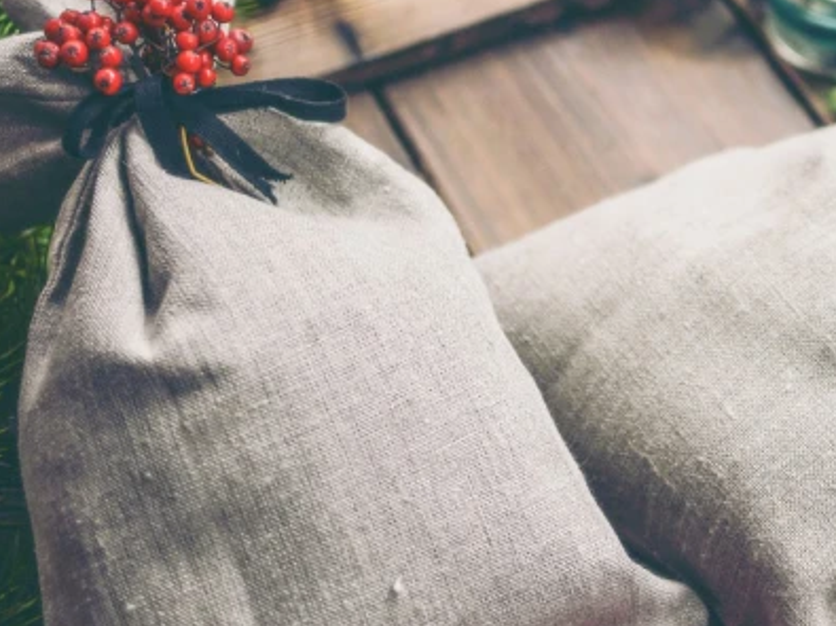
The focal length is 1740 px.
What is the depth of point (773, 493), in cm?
49.4
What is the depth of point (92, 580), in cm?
46.3
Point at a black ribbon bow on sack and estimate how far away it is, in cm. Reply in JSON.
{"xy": [202, 121], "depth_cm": 50.3}
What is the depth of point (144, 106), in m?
0.50
